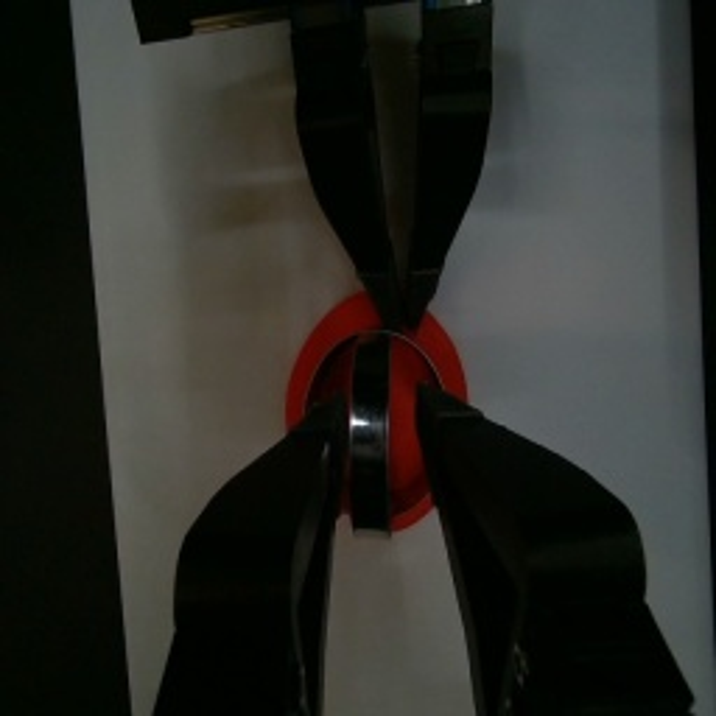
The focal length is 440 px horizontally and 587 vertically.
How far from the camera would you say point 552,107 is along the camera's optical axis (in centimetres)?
18.5

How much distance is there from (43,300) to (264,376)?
0.376ft

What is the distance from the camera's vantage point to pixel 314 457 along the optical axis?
10.0cm

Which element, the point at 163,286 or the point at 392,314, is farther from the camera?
the point at 163,286

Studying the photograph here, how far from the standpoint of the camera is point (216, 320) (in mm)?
203

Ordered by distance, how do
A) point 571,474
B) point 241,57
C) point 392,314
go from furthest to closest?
point 241,57 → point 392,314 → point 571,474

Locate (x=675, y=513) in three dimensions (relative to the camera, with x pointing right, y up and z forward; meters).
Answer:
(0.136, -0.049, 0.184)

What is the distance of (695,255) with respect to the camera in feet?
0.593

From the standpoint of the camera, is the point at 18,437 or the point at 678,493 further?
the point at 18,437

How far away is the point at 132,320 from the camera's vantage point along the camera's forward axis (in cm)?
20.7

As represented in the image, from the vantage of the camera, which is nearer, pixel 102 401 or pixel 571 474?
pixel 571 474

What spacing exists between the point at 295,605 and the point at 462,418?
2.37 inches

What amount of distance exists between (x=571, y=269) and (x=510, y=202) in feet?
0.111

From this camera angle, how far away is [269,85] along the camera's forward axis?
19.7cm

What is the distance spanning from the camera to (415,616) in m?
0.197

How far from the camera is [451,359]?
17.9cm

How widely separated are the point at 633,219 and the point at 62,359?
0.265m

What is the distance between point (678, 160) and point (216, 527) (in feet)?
0.681

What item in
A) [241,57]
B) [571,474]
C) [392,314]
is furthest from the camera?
[241,57]

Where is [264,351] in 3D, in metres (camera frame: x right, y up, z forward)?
(-0.042, 0.003, 0.201)

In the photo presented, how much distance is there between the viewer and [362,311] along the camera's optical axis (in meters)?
0.183

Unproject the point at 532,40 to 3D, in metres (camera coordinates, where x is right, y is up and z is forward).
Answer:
(0.076, 0.102, 0.185)

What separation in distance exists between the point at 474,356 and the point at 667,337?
0.080 metres
